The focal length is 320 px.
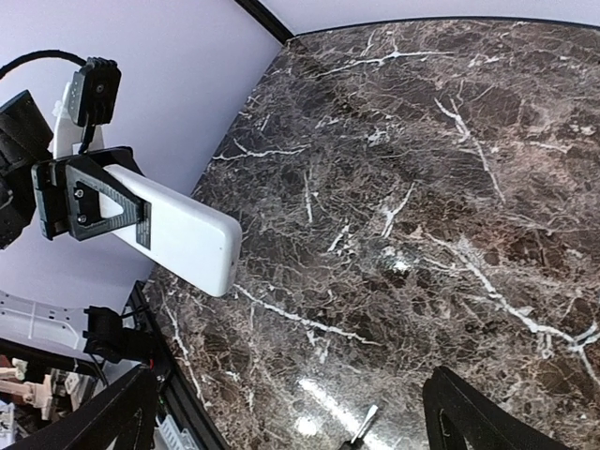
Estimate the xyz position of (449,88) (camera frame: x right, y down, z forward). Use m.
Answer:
(0.202, -0.175, 0.350)

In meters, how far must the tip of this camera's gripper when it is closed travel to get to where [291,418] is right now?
0.287

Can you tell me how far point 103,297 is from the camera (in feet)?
2.237

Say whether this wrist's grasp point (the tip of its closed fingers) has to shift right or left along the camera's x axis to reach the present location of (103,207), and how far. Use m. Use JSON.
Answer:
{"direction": "left", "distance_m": 0.145}

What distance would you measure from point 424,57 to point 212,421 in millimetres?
610

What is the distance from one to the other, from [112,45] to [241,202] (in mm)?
435

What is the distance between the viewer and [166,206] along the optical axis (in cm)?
19.1

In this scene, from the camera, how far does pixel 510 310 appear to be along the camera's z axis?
8.95 inches

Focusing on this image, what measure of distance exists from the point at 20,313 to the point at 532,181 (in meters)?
0.699

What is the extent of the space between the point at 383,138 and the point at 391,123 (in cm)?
2.5

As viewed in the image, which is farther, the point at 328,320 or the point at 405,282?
the point at 328,320

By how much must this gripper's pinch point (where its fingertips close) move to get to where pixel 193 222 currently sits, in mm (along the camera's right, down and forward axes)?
(-58, -54, 90)

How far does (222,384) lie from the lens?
41.4cm

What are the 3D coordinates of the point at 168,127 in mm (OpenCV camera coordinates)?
(-272, -217, 656)

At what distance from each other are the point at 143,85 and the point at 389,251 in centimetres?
59.0

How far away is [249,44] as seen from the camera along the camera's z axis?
2.305 ft

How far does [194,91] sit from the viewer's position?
0.664 metres

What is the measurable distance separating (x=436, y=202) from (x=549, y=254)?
0.432ft

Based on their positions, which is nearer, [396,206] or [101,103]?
[101,103]

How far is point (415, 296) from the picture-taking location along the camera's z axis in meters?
0.294

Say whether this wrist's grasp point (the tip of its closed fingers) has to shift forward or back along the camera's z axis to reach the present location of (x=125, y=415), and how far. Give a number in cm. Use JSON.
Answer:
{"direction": "back", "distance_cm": 2.2}

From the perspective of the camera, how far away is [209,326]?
0.479 meters

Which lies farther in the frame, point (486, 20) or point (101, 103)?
point (486, 20)

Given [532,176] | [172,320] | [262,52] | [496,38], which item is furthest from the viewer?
[262,52]

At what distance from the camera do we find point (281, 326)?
0.388 m

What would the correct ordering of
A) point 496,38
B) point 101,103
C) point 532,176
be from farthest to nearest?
point 496,38
point 532,176
point 101,103

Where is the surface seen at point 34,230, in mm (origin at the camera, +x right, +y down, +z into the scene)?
(-553, 9, 539)
